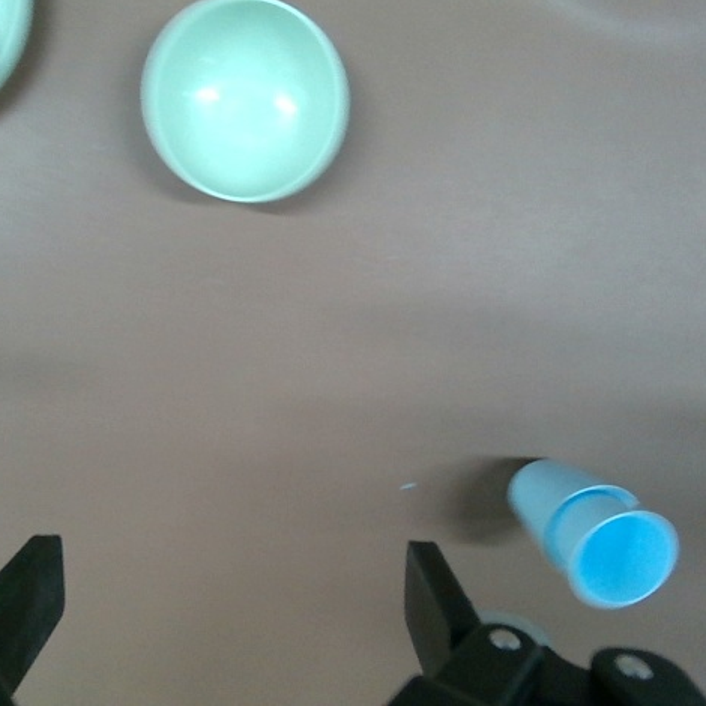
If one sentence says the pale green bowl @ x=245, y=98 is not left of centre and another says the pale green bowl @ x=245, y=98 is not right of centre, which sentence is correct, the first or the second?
the second
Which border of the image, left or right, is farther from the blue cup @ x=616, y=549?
left
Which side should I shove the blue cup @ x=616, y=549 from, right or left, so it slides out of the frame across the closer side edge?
left
